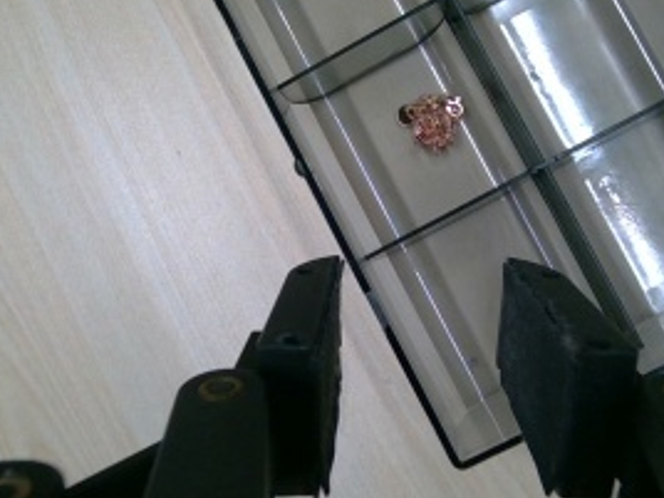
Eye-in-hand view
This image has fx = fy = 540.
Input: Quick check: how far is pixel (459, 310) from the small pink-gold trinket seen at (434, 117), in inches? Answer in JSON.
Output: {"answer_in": 2.6}
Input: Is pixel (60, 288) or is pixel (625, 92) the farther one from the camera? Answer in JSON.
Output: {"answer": "pixel (60, 288)"}
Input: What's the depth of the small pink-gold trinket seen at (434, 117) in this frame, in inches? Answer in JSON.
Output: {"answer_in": 7.1}
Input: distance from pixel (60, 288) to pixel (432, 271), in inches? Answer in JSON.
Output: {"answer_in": 5.4}
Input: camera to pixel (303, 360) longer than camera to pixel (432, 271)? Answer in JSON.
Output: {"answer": false}
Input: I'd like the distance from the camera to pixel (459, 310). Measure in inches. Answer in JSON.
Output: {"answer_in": 7.1}
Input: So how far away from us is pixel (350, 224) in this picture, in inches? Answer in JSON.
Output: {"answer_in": 7.4}
